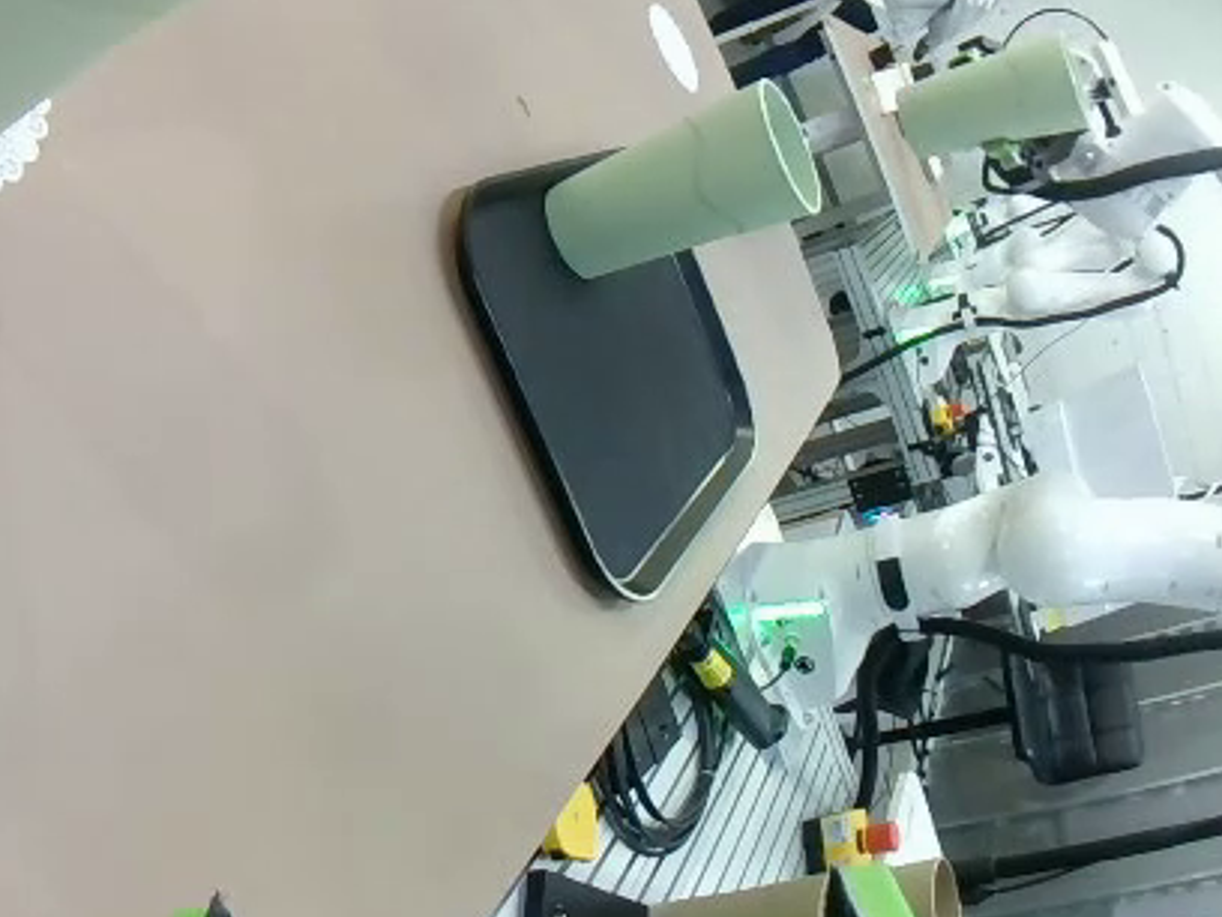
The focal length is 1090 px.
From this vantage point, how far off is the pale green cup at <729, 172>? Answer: About 58.3 cm from the camera.
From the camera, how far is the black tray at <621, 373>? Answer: 70.8 cm, roughly.
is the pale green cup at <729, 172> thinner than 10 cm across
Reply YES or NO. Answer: YES
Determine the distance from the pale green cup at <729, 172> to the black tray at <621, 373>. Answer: approx 16.7 cm
